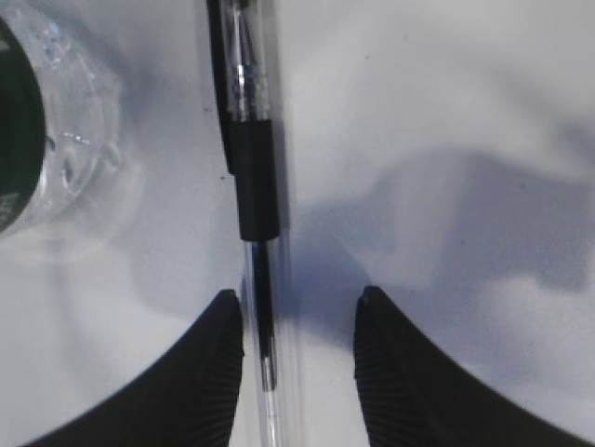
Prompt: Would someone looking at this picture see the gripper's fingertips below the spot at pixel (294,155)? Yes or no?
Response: yes

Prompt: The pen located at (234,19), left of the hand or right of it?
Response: left

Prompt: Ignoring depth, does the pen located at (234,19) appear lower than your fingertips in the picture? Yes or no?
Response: no

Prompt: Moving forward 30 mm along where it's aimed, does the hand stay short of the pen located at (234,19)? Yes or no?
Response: no

